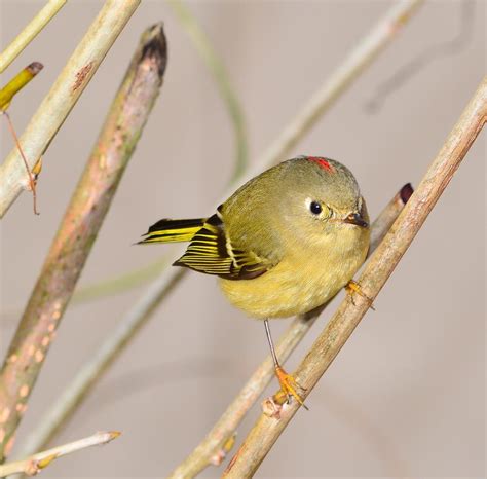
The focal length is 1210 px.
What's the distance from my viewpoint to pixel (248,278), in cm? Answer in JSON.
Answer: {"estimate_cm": 38.6}
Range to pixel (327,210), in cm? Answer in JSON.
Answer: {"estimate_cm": 37.5}
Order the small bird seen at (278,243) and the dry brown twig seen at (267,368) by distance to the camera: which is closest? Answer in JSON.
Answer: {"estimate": "dry brown twig"}
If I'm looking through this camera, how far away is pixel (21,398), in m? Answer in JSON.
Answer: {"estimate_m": 0.302}
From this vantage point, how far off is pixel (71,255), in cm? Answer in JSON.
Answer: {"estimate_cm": 31.5}
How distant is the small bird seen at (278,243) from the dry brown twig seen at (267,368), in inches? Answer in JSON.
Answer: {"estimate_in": 3.3}
